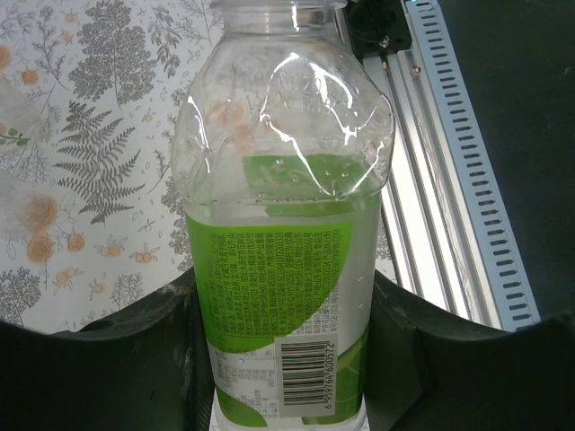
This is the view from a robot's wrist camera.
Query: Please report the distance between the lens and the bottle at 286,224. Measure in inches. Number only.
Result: 3.1
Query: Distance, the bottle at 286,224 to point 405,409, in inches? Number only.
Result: 1.8
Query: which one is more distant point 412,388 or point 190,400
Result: point 190,400
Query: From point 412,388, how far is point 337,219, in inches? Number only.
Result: 1.5
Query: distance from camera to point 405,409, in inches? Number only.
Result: 2.9
